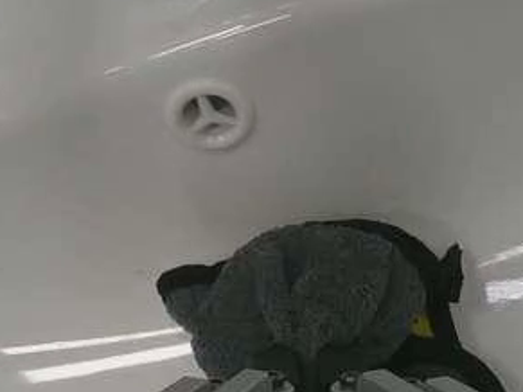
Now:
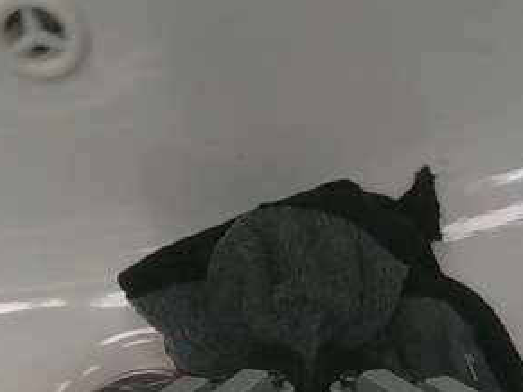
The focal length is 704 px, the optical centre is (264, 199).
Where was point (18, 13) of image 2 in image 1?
[196, 99]
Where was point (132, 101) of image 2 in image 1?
[293, 160]
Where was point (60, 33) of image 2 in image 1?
[231, 113]
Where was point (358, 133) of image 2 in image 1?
[502, 167]
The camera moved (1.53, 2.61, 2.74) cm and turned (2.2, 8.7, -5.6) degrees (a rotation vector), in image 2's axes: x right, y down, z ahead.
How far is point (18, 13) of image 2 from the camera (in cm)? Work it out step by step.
Match in image 1: (196, 99)
Lens distortion: small
Without the rotation = (196, 99) rotated by (-2.2, -8.7, 5.6) degrees = (96, 113)
Disparity in y = 113 - 13 = 100 px
Pixels from centre = 113 - 199 = -86 px
Depth = (focal length * move down - pixels from centre * move ahead) / disparity = (704 * 2.61 - (-86) * 2.74) / 100 = (1837.44 - (-235.64)) / 100 = 2073.08 / 100 = 20.7 cm
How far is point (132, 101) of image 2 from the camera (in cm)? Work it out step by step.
Match in image 1: (293, 160)
Lens distortion: small
Without the rotation = (293, 160) rotated by (-2.2, -8.7, 5.6) degrees = (188, 185)
Disparity in y = 185 - 101 = 84 px
Pixels from centre = 185 - 199 = -14 px
Depth = (focal length * move down - pixels from centre * move ahead) / disparity = (704 * 2.61 - (-14) * 2.74) / 84 = (1837.44 - (-38.36)) / 84 = 1875.8 / 84 = 22.3 cm
